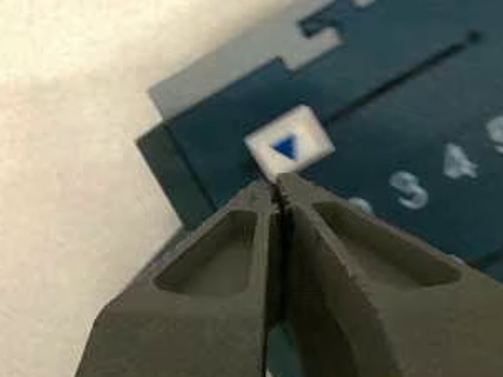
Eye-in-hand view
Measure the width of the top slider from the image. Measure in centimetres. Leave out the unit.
2.0
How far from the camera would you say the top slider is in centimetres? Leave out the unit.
19.5
